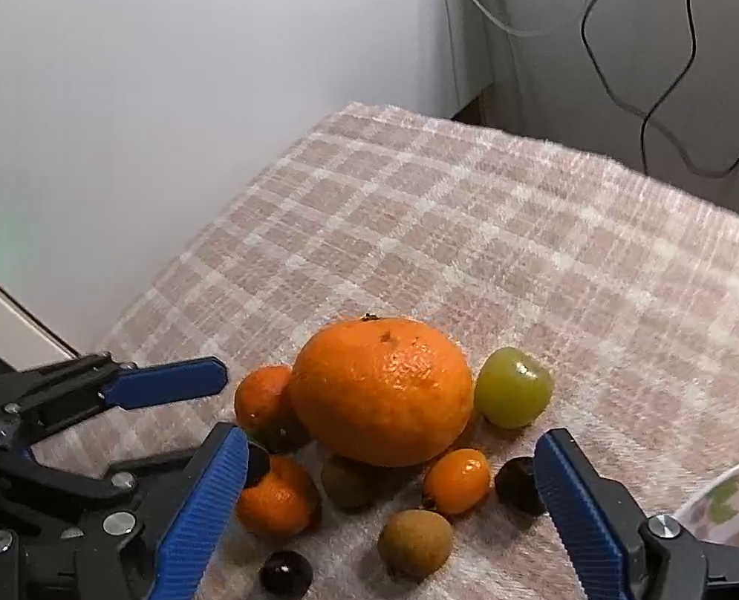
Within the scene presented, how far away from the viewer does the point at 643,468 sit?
159mm

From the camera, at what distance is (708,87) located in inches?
14.11

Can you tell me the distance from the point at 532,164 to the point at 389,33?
0.872 ft

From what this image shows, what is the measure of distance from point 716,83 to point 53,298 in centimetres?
66.9

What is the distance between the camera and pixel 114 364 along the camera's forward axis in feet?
0.637

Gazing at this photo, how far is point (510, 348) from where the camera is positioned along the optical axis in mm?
188

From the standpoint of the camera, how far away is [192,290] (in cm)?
31.0

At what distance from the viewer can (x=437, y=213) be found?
283 mm

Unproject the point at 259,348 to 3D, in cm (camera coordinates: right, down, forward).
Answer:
(-6.4, 2.8, 26.0)

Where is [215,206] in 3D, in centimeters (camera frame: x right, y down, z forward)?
(-13.7, -8.3, 38.4)

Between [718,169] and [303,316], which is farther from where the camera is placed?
[718,169]

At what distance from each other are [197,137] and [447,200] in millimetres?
212

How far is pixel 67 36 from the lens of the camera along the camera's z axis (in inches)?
8.95

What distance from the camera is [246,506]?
0.562ft

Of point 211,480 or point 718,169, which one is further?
point 718,169

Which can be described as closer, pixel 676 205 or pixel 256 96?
pixel 676 205

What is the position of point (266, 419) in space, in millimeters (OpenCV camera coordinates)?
(-47, 54, 200)

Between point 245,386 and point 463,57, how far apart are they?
1.721ft

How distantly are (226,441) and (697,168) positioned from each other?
1.937 feet

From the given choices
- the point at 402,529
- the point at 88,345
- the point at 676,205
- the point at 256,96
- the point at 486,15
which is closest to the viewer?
the point at 402,529

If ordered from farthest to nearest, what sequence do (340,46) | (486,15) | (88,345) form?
(486,15) → (340,46) → (88,345)

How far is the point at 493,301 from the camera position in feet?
0.765

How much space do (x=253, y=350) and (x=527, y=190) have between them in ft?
0.643
